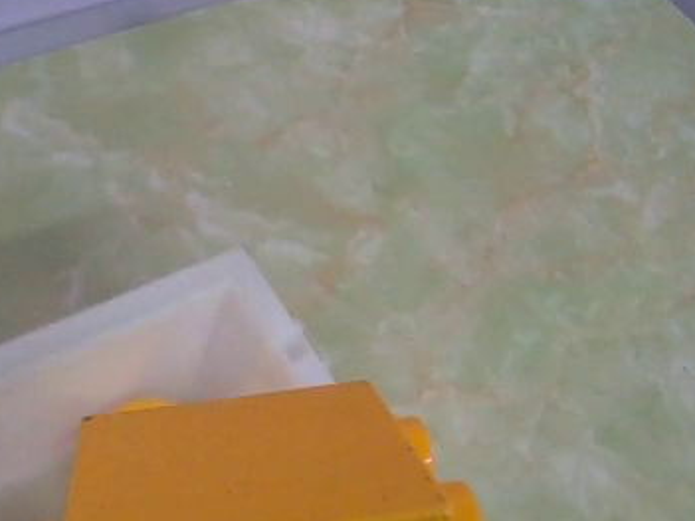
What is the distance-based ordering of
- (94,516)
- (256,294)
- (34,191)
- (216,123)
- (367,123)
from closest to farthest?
(94,516), (256,294), (34,191), (216,123), (367,123)

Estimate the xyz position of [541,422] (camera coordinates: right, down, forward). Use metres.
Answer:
(0.078, 0.066, 0.317)

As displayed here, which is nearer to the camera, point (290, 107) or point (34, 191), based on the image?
point (34, 191)

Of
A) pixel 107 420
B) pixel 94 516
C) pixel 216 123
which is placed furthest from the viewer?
pixel 216 123

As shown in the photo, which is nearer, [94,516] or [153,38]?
[94,516]

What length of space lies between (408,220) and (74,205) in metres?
0.144

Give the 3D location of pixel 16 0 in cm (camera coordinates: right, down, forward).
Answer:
(-15.4, -12.0, 35.9)

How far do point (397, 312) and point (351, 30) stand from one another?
165 mm

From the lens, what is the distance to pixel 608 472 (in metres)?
0.313

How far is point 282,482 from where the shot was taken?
81 millimetres

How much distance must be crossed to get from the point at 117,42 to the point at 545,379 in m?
0.243

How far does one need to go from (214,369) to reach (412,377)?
98 mm

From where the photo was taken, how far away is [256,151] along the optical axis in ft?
1.145

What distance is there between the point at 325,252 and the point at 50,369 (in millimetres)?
159

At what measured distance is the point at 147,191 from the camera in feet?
1.049

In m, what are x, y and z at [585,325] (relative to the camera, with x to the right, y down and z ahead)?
(0.103, 0.029, 0.351)

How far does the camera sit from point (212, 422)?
96 mm

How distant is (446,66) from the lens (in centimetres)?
41.8

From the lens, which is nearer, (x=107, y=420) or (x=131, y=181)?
(x=107, y=420)

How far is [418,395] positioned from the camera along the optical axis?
30.6 cm

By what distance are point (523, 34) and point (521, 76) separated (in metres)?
0.034

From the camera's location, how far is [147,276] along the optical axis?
298mm

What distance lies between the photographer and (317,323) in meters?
0.310
